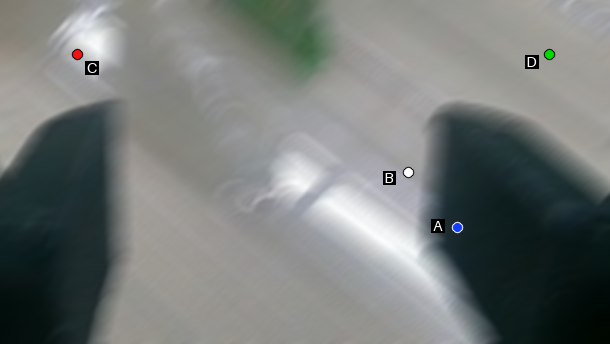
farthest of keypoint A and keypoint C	keypoint C
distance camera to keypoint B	26 cm
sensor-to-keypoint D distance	29 cm
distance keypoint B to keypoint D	8 cm
